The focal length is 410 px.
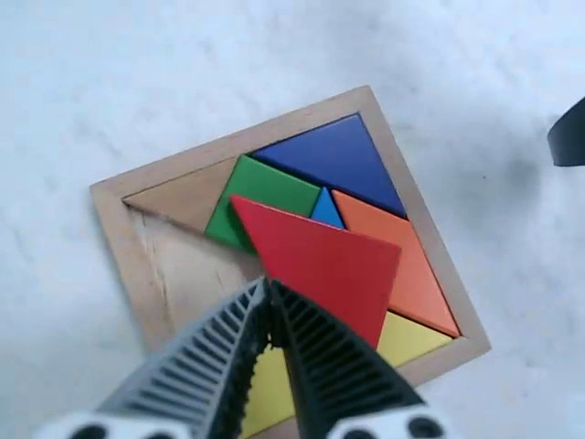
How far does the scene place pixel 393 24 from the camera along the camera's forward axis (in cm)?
19.2

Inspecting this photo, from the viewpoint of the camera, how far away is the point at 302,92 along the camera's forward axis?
0.18 m

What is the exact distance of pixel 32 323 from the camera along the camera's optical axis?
0.16 m

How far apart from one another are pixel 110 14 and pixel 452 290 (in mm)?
187

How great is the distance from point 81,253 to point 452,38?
188mm

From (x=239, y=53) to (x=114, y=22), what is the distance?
56 millimetres

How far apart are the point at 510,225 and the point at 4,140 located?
0.705 feet

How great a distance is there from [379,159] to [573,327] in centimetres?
10.7

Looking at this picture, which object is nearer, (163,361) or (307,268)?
(163,361)

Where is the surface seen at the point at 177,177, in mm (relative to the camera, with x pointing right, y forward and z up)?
(-45, 162, 17)

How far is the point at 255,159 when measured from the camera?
0.17 m

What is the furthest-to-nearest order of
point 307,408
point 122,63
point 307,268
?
point 122,63, point 307,268, point 307,408

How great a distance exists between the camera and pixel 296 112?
0.17 meters

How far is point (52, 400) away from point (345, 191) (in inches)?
5.34

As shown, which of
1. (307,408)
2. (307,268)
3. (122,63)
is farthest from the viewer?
(122,63)

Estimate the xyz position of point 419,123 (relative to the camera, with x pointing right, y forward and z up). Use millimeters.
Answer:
(56, 184, 44)

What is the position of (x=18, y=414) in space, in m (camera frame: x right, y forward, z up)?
(-0.102, 0.152, -0.072)

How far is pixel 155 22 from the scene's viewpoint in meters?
0.18

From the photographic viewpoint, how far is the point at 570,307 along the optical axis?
0.17 metres

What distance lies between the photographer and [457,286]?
164mm

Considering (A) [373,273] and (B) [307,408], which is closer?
(B) [307,408]

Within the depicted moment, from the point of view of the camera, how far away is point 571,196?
18.3 centimetres
